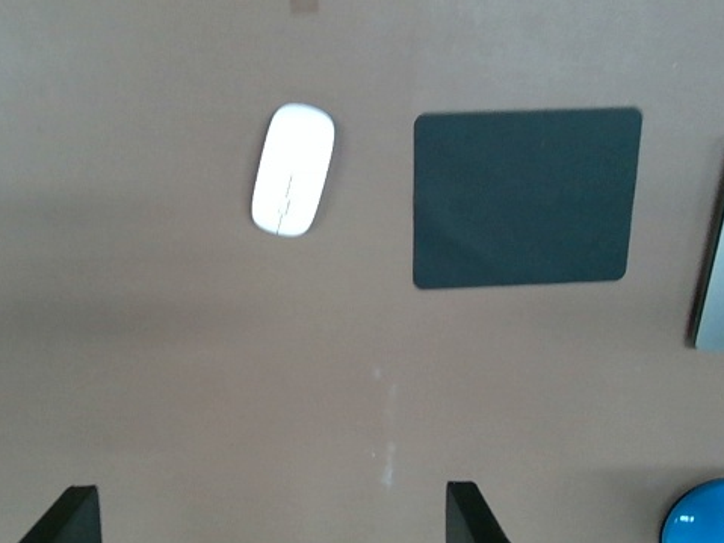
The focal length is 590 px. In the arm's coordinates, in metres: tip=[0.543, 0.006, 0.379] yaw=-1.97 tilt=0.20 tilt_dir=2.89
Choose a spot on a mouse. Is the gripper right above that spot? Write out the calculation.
Mouse: at (300, 141)
Where the gripper would land: (288, 224)
Gap right in the picture ~ 0.012 m
Gap up in the picture ~ 0.074 m
Picture right, in the arm's axes = (cos(yaw), sin(yaw)) = (cos(-1.97), sin(-1.97)) = (-0.389, -0.921)
Picture up, in the arm's axes = (-sin(yaw), cos(yaw)) = (0.921, -0.389)
Move = gap right * picture right + gap up * picture up = 0.012 * (-0.389, -0.921) + 0.074 * (0.921, -0.389) = (0.063, -0.040) m
New position = tip + move = (0.543, 0.006) + (0.063, -0.040) = (0.606, -0.034) m
Distance to move = sqrt(0.063**2 + (-0.040)**2) = 0.075 m
Lined up (within 0.02 m)? 0.075 >= 0.02, so no
